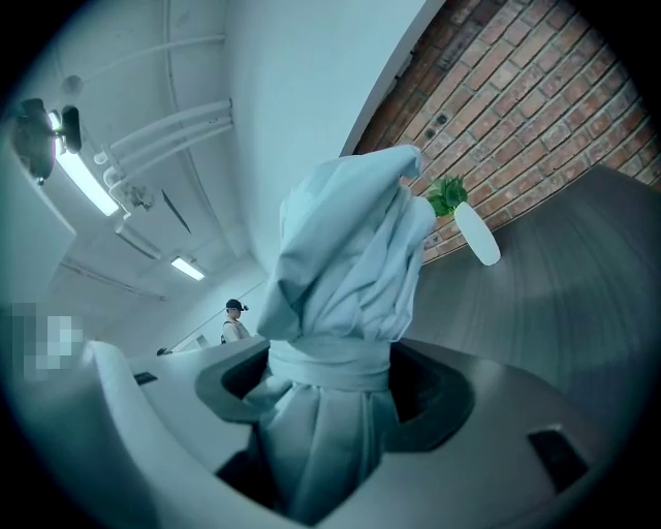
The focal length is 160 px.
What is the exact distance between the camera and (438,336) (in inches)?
13.37

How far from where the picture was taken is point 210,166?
1.641 meters

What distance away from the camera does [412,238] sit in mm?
88

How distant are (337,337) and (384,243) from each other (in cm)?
6.0

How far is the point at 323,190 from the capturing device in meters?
0.086

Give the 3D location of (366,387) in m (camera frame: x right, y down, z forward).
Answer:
(0.020, 0.072, 0.073)

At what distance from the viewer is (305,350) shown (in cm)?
8.0

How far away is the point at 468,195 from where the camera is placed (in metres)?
0.471

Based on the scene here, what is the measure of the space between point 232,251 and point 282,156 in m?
3.857

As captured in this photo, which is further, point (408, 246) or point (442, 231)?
point (442, 231)

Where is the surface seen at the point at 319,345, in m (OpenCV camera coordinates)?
(-0.007, 0.047, 0.081)

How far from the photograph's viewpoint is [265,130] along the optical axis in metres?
0.894

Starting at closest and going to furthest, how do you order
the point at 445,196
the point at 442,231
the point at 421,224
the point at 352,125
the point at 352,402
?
the point at 352,402
the point at 421,224
the point at 445,196
the point at 352,125
the point at 442,231

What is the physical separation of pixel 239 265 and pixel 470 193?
4938 mm

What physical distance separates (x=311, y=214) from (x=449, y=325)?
0.454 metres

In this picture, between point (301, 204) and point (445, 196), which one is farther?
point (445, 196)

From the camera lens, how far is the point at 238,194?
2323 mm

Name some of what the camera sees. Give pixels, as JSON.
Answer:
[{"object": "tie band", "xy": [331, 364]}]
